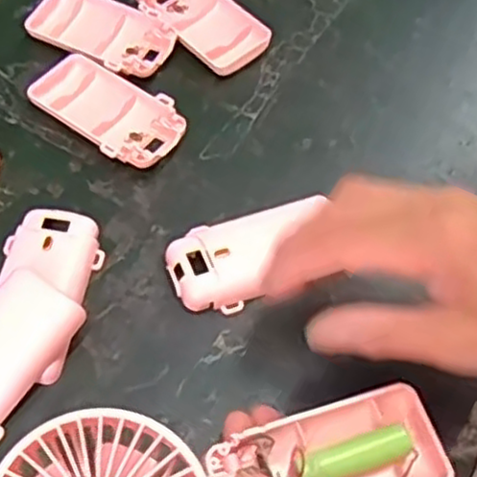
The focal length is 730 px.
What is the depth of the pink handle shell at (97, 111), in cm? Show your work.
Edge pixels: (37, 79), (176, 144)
Physical span ≈ 9.1 cm
Span in pixels = √((176 − 37)² + (144 − 79)²) = 153 px
Depth = focal length × physical span ÷ span in pixels = 730 × 9.1 ÷ 153 = 43.4 cm
